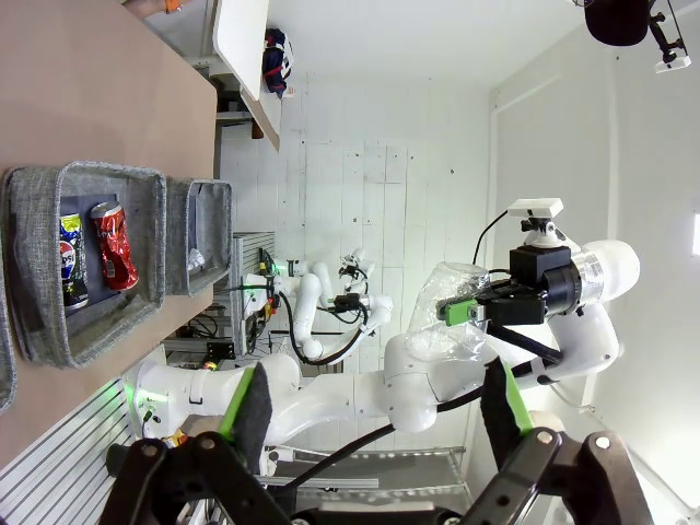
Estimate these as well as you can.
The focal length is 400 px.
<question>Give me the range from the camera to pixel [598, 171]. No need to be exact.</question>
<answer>It's 1.9m away.</answer>
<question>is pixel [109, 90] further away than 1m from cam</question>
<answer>No.</answer>
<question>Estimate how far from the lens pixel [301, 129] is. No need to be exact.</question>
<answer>Its depth is about 3.4m.</answer>
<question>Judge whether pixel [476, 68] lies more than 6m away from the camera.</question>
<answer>No.</answer>
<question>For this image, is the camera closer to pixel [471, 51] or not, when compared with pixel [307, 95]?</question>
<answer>Yes.</answer>
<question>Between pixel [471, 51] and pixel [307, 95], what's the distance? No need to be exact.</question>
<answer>That's roughly 1.5m.</answer>
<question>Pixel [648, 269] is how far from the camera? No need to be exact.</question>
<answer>1.5m from the camera.</answer>
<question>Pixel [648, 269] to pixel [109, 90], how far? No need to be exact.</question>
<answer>I get 2.1m.</answer>
